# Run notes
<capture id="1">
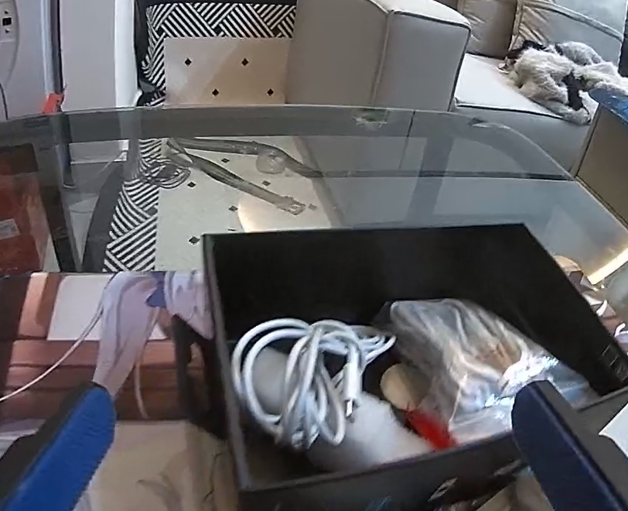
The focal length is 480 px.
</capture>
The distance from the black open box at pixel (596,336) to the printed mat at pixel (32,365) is 28.8 cm.
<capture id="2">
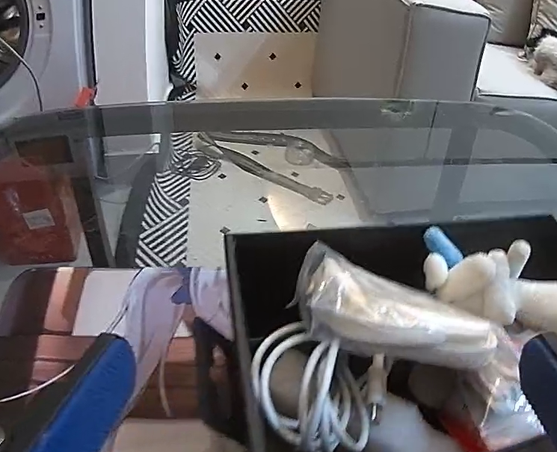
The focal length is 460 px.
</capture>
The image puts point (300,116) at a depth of 50.7 cm.
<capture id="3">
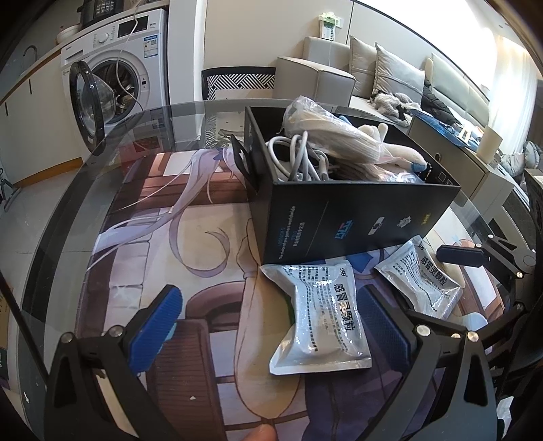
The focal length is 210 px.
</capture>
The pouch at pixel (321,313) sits 11.8 cm from the camera.
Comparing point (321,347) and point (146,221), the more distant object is point (146,221).
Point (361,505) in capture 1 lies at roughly 15.2 cm from the camera.
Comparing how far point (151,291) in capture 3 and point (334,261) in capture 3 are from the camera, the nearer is point (151,291) in capture 3.
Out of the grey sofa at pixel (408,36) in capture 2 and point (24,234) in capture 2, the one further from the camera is the grey sofa at pixel (408,36) in capture 2.
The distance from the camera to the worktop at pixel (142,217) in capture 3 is 16.5 cm.
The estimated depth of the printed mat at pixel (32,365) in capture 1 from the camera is 21.8 cm.
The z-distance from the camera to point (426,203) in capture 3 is 13.0 cm.
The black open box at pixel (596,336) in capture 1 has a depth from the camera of 19.8 cm.
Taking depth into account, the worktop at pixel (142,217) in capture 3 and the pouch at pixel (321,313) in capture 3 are 16.7 cm apart.
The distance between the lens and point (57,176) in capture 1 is 36.2 cm.
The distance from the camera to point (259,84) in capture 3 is 127.6 cm.
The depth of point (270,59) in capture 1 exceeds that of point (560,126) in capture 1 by 52.8 cm.
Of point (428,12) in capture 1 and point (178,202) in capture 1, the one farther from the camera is point (428,12) in capture 1.
